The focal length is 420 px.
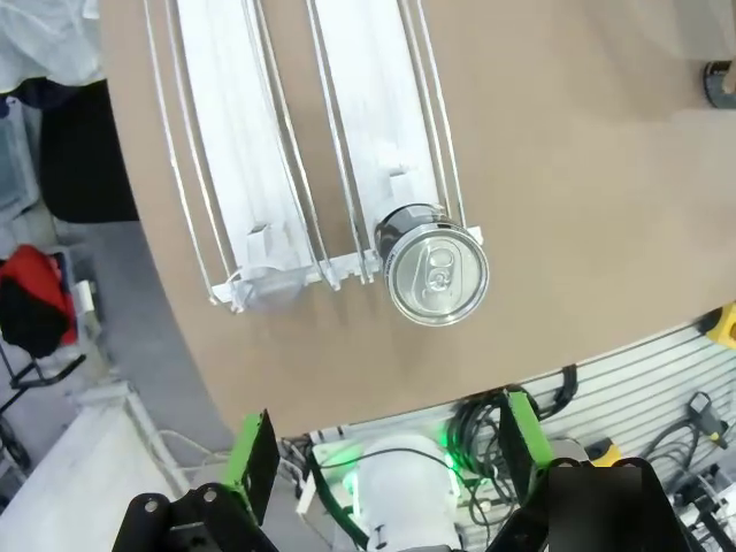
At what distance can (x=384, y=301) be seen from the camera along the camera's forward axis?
37.5 centimetres

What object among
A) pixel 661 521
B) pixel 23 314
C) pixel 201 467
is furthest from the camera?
pixel 201 467

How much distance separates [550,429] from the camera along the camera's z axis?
0.599 meters

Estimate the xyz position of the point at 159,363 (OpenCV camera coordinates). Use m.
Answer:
(-0.757, 0.294, 1.366)

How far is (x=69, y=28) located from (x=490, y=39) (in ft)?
2.478

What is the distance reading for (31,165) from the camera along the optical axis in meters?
1.003

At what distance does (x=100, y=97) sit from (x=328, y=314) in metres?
0.789

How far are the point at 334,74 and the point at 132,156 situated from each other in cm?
19.1

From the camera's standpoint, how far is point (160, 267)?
35.4cm

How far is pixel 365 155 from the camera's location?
0.326 m

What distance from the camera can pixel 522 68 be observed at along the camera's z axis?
31.1cm

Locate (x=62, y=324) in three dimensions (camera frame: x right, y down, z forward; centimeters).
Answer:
(-97.7, 13.5, 108.1)

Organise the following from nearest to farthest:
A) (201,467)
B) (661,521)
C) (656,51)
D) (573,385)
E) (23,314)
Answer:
1. (661,521)
2. (656,51)
3. (573,385)
4. (23,314)
5. (201,467)

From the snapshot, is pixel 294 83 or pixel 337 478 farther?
pixel 337 478

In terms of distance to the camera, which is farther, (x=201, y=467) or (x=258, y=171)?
(x=201, y=467)

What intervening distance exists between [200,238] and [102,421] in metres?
1.421

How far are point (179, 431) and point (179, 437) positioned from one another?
0.026 metres

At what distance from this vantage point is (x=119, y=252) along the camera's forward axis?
1238 mm

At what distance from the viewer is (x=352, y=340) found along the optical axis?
1.267 feet

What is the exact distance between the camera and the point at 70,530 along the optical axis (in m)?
0.901

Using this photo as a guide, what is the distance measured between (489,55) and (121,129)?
328 millimetres

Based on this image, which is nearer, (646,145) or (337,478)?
(646,145)

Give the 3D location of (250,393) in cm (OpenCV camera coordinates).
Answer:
(-12.0, 11.2, 40.2)
